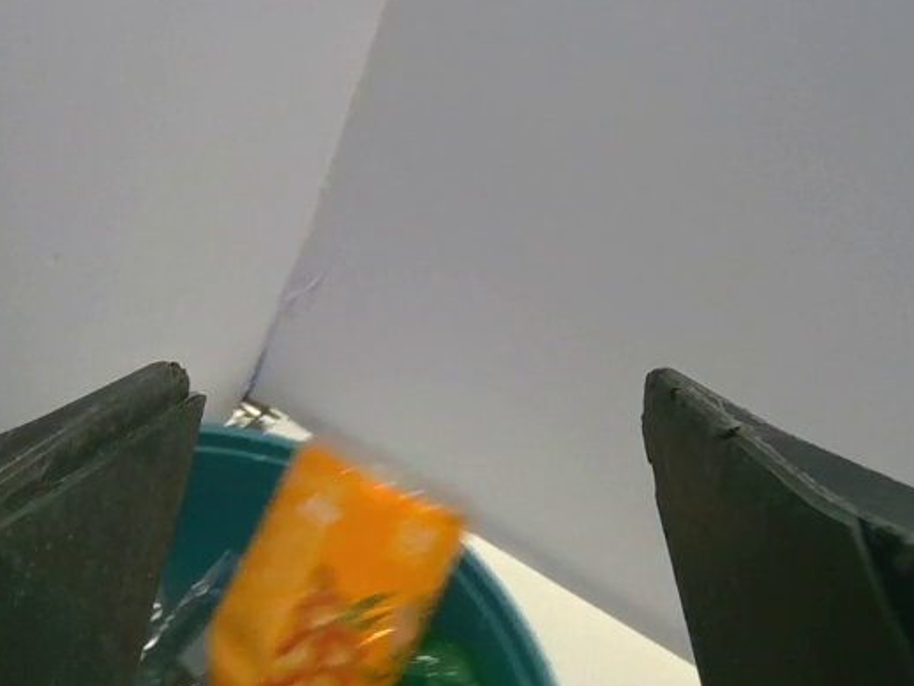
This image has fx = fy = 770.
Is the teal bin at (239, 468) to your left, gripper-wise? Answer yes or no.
Yes.
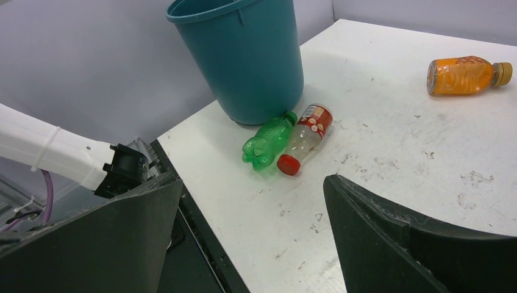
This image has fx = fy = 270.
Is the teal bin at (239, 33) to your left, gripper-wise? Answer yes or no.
Yes.
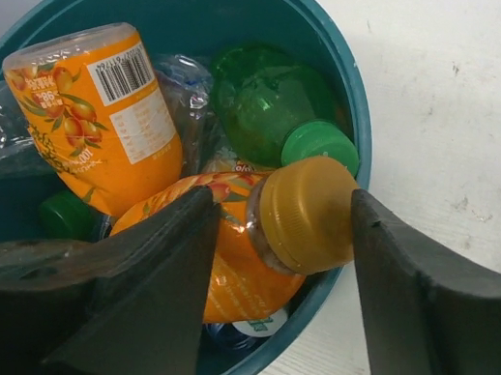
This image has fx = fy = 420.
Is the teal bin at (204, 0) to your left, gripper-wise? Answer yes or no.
Yes.
